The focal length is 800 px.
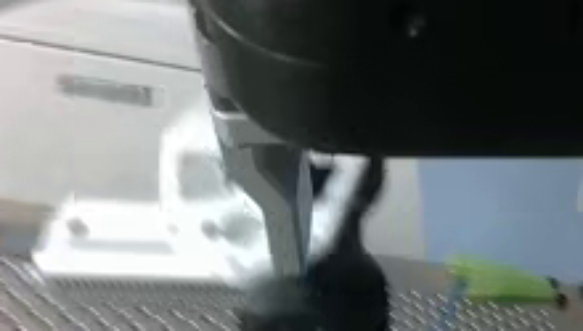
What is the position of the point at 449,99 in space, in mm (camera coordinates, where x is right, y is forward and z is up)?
(18, 91, 8)

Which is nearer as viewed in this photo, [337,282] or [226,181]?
[226,181]

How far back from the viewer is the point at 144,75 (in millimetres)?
1098

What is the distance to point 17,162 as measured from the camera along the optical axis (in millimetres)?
1134

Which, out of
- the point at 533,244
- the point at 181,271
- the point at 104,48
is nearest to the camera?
the point at 181,271

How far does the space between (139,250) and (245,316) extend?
0.110m

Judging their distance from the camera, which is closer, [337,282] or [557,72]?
[557,72]

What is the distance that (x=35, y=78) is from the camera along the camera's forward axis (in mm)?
1105

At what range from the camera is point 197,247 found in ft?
0.868

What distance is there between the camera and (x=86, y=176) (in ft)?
3.720

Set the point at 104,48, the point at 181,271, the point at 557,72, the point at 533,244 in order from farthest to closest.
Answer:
the point at 104,48, the point at 533,244, the point at 181,271, the point at 557,72

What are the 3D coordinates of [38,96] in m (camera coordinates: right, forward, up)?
(-0.326, 1.111, 0.088)

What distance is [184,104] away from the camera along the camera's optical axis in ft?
3.620

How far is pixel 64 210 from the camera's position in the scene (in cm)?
28.1

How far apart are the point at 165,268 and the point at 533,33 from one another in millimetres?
198

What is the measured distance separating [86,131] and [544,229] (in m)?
0.646

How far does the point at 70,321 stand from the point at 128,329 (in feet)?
0.112

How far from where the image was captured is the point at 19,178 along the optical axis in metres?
1.139

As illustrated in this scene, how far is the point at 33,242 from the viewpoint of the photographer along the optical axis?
59.2 centimetres

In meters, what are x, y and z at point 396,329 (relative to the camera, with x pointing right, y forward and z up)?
(0.070, 0.533, -0.111)

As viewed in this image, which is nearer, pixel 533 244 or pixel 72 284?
pixel 72 284

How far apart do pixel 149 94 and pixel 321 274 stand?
795mm
